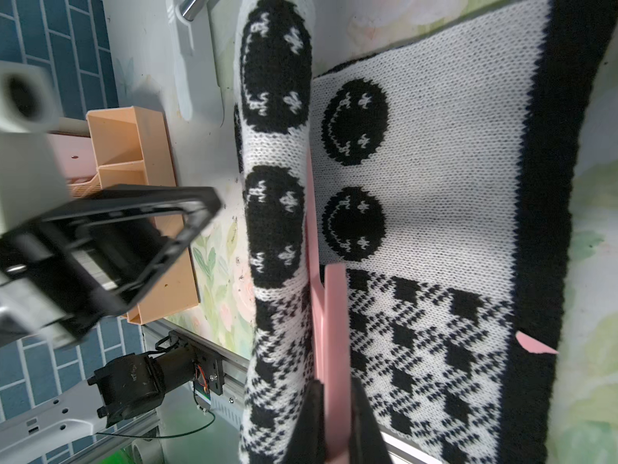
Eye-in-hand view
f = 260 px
Query: is the spot at 67,68 nearer to camera compared to the spot at 477,343
True or false?
Result: false
Query: What is the distance between the camera and the spot at 464,219?
Result: 6.6 inches
Query: What is the range offset of the spot at 72,59 behind the spot at 591,305?
Result: 19.7 inches
Query: Work out how far the spot at 575,226 is from the camera's viewpoint.
Result: 5.6 inches
Query: please estimate depth for the spot at 132,84
Result: 22.4 inches
Query: What's the straight distance from the spot at 477,343 over to the spot at 591,305?
Result: 2.6 inches
Query: I'd like to know the distance between the spot at 575,226 and the spot at 464,219.
Result: 2.3 inches
